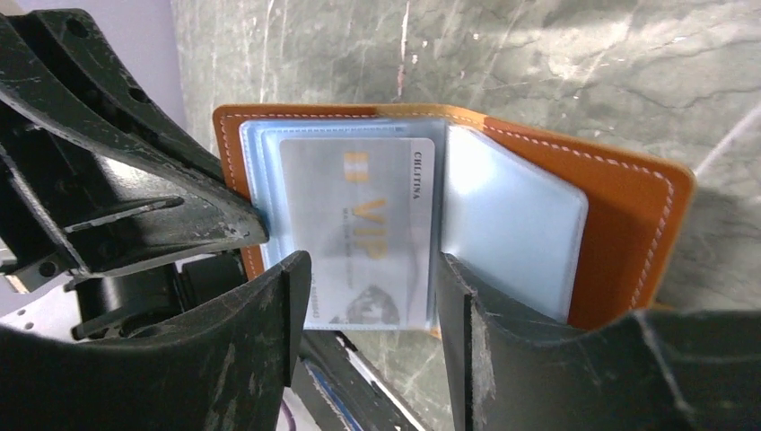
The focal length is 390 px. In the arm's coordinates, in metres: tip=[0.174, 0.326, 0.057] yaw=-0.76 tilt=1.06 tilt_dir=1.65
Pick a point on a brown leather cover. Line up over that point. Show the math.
Brown leather cover: at (638, 188)
Spot straight below the gripper: (376, 261)
Error right in the image ≈ 0.078 m
Error up in the image ≈ 0.038 m
Image right, in the arm's axes = (cos(yaw), sin(yaw)) = (cos(-0.76), sin(-0.76)) = (0.725, -0.689)
Image up, in the arm's axes = (-sin(yaw), cos(yaw)) = (0.689, 0.725)
Move = error right · image right + error up · image up = 0.078 · (0.725, -0.689) + 0.038 · (0.689, 0.725) = (0.083, -0.026) m
Target = tip + move = (0.174, 0.326) + (0.083, -0.026) = (0.257, 0.300) m
Distance to move = √(0.083² + (-0.026)²) = 0.087 m
Already lined up (within 0.02 m)? 0.087 ≥ 0.02, so no
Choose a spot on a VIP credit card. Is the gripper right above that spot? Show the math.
VIP credit card: at (357, 180)
Spot straight below the gripper: (376, 261)
Error right in the image ≈ 0.001 m
Error up in the image ≈ 0.033 m
Image right, in the arm's axes = (cos(yaw), sin(yaw)) = (cos(-0.76), sin(-0.76)) = (0.725, -0.689)
Image up, in the arm's axes = (-sin(yaw), cos(yaw)) = (0.689, 0.725)
Move = error right · image right + error up · image up = 0.001 · (0.725, -0.689) + 0.033 · (0.689, 0.725) = (0.023, 0.023) m
Target = tip + move = (0.174, 0.326) + (0.023, 0.023) = (0.197, 0.349) m
Distance to move = √(0.023² + 0.023²) = 0.033 m
Lined up (within 0.02 m)? 0.033 ≥ 0.02, so no
